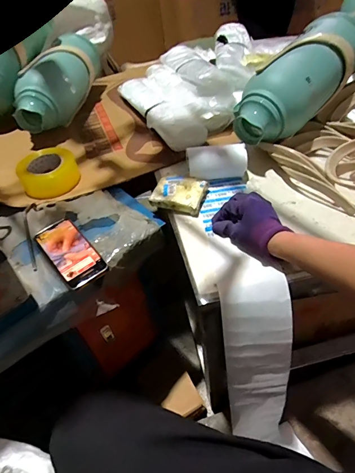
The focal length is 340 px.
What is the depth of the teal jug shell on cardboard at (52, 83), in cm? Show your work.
Opposite edges: (96, 47), (17, 125)
True span ≈ 31.0 cm
Span in the image = √((96 - 17)² + (125 - 47)²) = 111 px
Depth = focal length × true span / span in the image = 340 × 31.0 / 111 = 95.0 cm
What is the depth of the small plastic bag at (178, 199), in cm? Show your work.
Opposite edges: (154, 188), (203, 200)
True span ≈ 10.4 cm
Span in the image = √((203 - 154)² + (200 - 188)²) = 50 px
Depth = focal length × true span / span in the image = 340 × 10.4 / 50 = 70.7 cm
